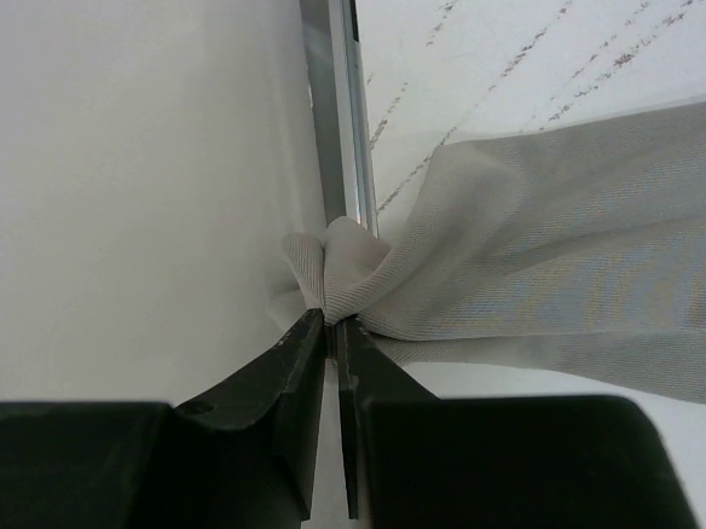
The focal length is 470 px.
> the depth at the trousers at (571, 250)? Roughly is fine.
19 cm
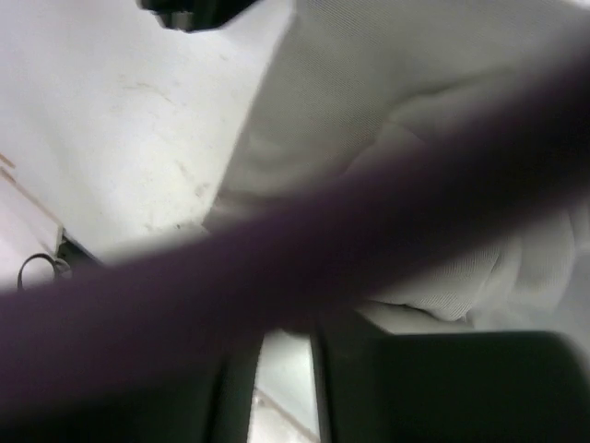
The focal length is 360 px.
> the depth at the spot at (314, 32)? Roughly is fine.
21 cm
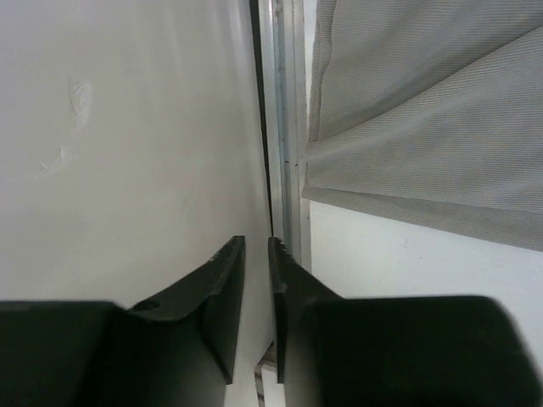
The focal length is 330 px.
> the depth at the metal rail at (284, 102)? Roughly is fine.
26 cm
